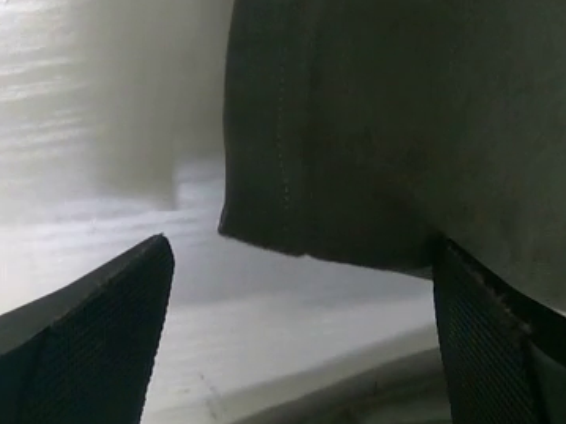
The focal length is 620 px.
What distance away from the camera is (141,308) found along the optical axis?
128 mm

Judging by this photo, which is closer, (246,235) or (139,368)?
(139,368)

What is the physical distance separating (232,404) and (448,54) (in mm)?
127

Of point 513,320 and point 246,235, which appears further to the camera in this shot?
point 246,235

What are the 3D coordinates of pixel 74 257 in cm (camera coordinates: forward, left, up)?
(16.8, 5.5, -1.2)

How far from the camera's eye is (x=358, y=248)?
6.32 inches

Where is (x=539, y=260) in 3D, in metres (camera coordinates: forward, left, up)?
(0.169, -0.072, -0.014)

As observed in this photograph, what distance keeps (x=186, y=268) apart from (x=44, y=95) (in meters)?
0.059

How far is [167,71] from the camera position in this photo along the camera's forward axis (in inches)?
5.72

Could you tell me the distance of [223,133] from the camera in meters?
0.145

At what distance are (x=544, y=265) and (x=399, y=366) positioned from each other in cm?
5.8

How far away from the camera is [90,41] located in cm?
14.0

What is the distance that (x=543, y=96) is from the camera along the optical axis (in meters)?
0.148

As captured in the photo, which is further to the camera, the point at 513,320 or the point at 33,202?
the point at 33,202

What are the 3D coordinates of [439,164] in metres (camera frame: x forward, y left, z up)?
(0.153, -0.039, 0.012)

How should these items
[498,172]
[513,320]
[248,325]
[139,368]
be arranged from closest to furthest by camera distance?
[513,320]
[139,368]
[498,172]
[248,325]

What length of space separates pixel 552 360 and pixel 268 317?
0.115 metres

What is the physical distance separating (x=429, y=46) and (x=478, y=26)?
0.012 meters

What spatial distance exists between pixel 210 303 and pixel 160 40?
0.250ft

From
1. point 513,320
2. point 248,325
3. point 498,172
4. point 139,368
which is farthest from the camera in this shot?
point 248,325

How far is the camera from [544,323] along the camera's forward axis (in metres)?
0.092

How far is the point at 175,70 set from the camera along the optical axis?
5.73 inches

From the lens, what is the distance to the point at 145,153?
15.5cm
